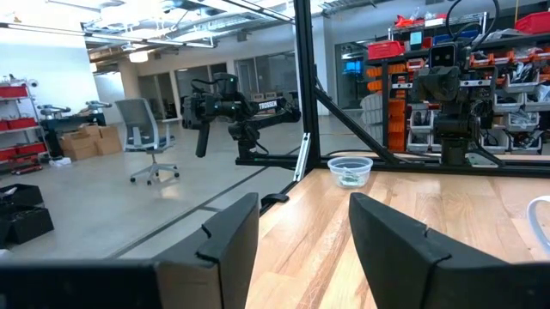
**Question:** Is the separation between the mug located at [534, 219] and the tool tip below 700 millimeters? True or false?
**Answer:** True.

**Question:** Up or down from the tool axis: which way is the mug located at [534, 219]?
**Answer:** Down.

